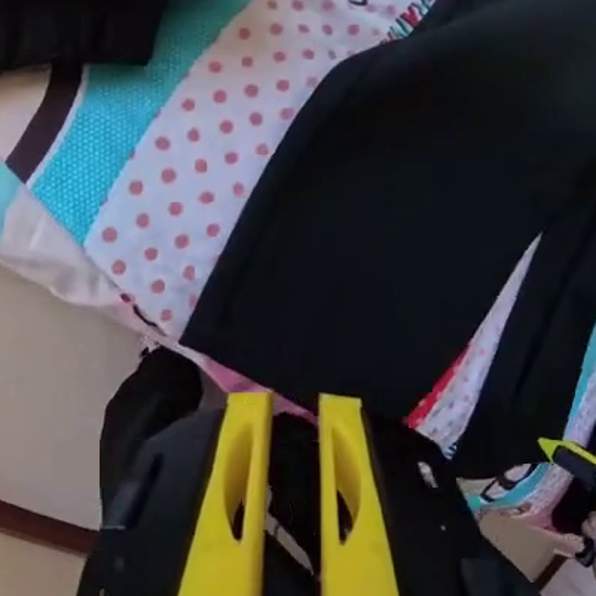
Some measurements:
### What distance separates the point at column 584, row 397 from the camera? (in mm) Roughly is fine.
roughly 500 millimeters

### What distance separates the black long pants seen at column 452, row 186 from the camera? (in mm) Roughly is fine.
roughly 310 millimeters

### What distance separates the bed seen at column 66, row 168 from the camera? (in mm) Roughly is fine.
roughly 211 millimeters

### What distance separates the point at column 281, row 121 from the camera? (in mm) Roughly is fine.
roughly 259 millimeters

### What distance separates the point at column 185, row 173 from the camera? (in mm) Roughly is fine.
roughly 240 millimeters

